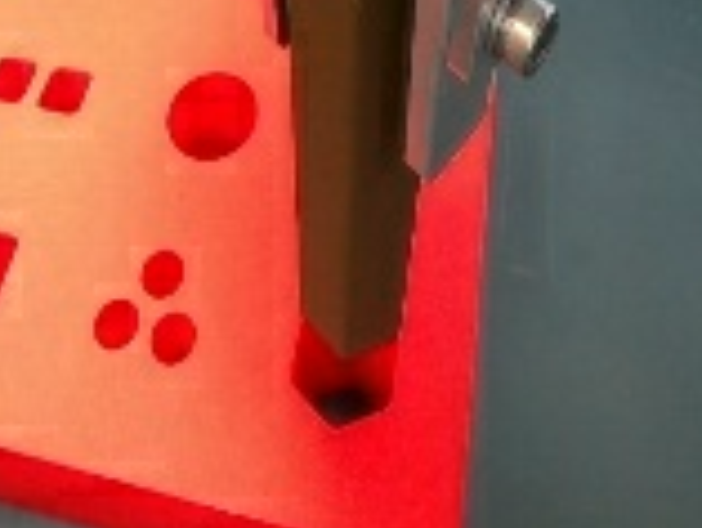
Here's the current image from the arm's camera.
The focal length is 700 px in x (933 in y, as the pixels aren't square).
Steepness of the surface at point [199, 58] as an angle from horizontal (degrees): 0
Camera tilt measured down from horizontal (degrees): 58
